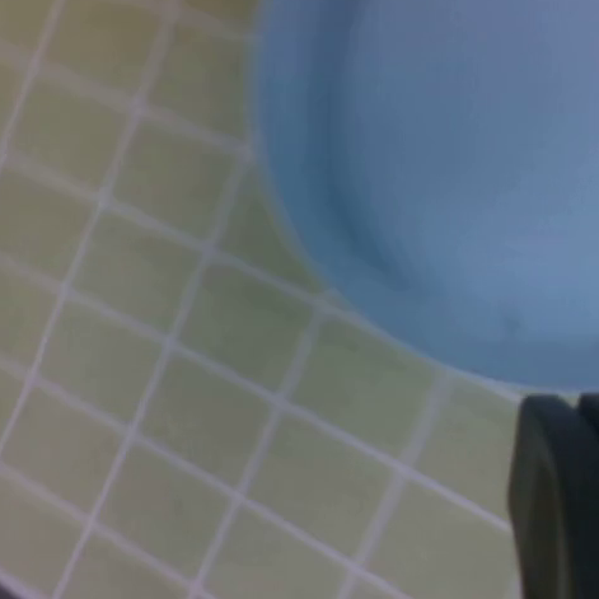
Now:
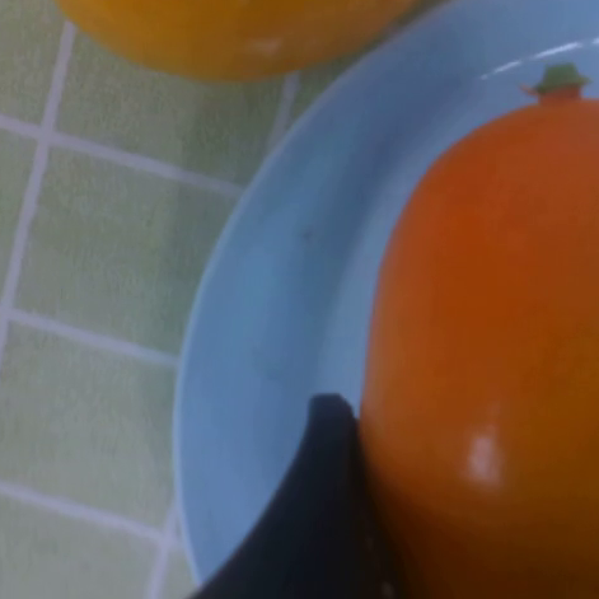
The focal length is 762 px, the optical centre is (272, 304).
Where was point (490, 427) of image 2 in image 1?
out of view
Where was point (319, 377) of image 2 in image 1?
[376, 13]
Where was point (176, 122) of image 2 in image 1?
out of view
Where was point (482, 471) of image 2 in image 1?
out of view
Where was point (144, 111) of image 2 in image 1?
out of view
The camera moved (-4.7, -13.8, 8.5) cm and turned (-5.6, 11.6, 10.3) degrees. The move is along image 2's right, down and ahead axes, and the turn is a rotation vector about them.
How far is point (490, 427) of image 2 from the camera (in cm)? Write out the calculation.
Match in image 1: out of view, so can't triangulate
Depth: about 8.2 cm
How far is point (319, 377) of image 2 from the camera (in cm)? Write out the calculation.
Match in image 1: (376, 13)
Lens distortion: small
With the camera's turn undone = (376, 13) rotated by (5.6, -11.6, -10.3) degrees = (160, -76)
Parallax in y = -76 - 377 = -453 px
Pixels from centre = -76 - 304 = -380 px
Depth = (focal length * move down - pixels from centre * move ahead) / parallax = (762 * (-13.8) - (-380) * 8.5) / (-453) = (-10515.6 - (-3230)) / (-453) = -7285.6 / (-453) = 16.1 cm
